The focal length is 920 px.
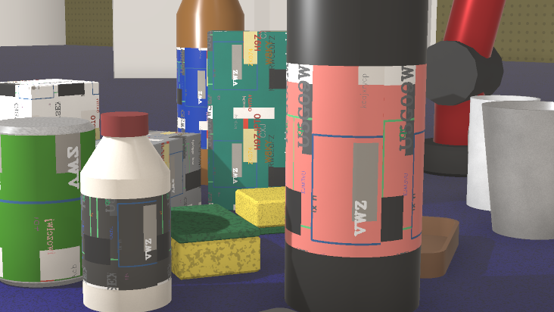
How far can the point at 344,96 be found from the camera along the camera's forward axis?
54.3 centimetres

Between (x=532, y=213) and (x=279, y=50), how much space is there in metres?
0.270

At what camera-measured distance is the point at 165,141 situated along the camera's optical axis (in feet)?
2.671

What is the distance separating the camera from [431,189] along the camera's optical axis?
99.5 centimetres

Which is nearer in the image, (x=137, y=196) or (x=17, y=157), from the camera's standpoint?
(x=137, y=196)

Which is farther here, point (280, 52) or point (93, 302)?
point (280, 52)

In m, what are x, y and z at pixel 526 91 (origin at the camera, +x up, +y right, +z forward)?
(0.164, 0.632, 2.343)

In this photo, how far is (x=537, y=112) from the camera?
0.746 m

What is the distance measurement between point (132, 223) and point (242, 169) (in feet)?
1.033

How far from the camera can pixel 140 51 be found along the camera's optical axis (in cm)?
272.0

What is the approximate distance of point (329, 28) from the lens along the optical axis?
54.0 centimetres

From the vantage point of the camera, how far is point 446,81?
1068 mm

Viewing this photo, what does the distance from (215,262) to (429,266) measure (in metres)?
0.152

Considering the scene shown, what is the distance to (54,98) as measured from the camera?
2.624 ft

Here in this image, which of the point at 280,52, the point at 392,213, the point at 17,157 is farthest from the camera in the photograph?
the point at 280,52

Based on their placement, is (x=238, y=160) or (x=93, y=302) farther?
(x=238, y=160)

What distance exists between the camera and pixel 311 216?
563 millimetres

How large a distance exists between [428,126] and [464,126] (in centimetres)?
48.7

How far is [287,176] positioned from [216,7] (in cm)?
44.4

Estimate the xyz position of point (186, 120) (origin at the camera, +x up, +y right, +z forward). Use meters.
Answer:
(0.039, -0.100, 1.010)

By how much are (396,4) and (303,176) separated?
0.386 ft

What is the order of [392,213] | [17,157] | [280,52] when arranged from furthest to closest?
[280,52], [17,157], [392,213]

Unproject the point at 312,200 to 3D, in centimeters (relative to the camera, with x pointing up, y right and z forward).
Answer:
(-2.7, 2.1, 56.1)
